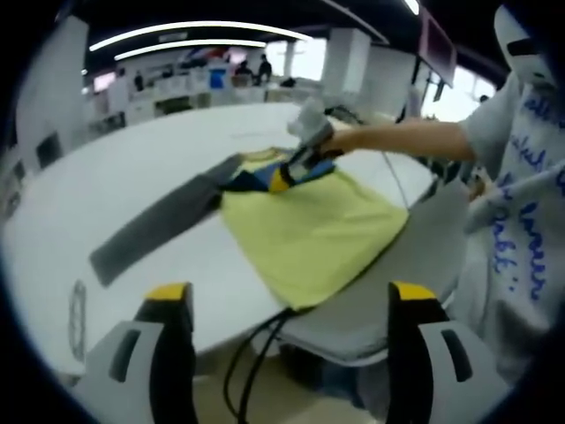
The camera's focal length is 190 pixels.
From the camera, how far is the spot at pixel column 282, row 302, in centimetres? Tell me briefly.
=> Estimated at 22.5 cm.
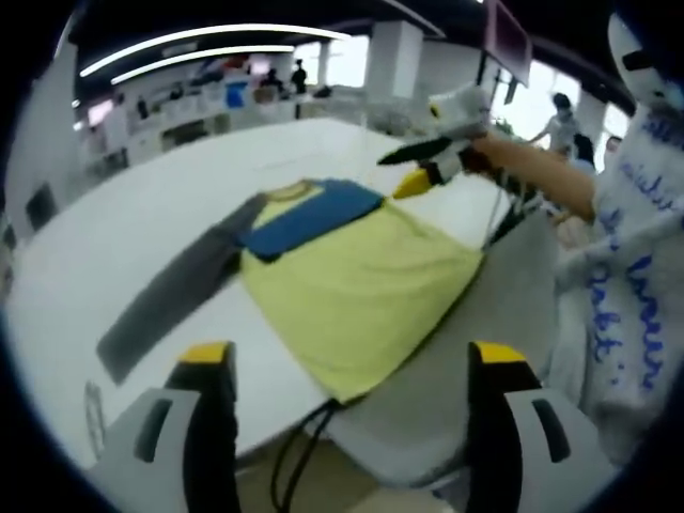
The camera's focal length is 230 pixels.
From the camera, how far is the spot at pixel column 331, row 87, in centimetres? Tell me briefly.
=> Estimated at 255.4 cm.
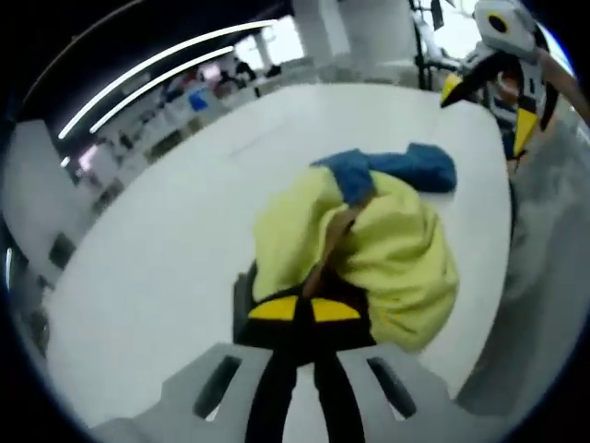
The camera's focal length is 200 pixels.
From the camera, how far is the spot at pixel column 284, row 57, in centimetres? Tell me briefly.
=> Estimated at 385.6 cm.
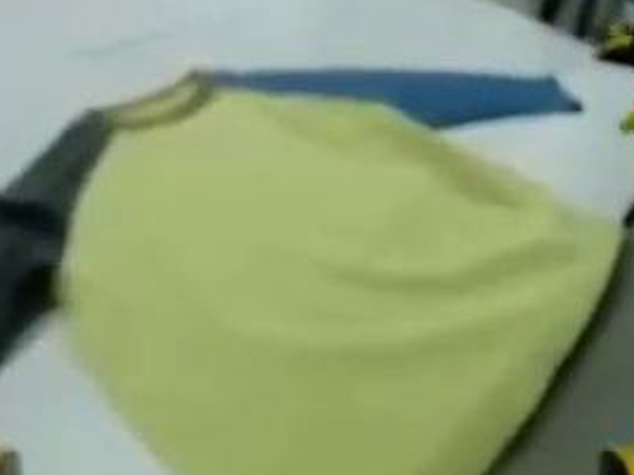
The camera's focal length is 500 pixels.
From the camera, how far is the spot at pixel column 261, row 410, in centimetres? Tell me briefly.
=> Estimated at 25.1 cm.
